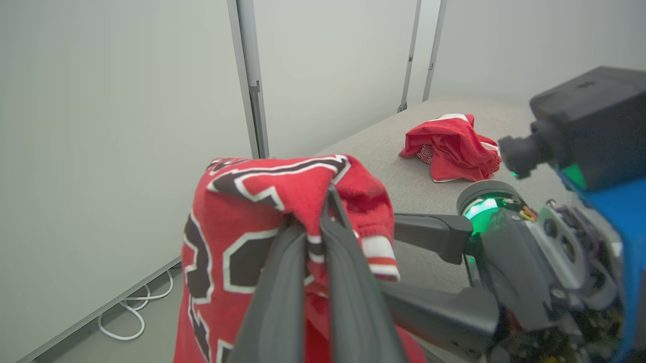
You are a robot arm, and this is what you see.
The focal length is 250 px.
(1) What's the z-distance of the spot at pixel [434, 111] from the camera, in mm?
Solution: about 910 millimeters
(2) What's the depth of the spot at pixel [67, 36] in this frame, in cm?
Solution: about 39.2 centimeters
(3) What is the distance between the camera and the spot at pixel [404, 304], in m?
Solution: about 0.098 meters
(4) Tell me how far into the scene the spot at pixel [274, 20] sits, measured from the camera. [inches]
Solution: about 27.3 inches
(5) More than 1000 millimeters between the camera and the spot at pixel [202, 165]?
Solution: nope
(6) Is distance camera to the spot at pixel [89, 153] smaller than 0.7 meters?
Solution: yep
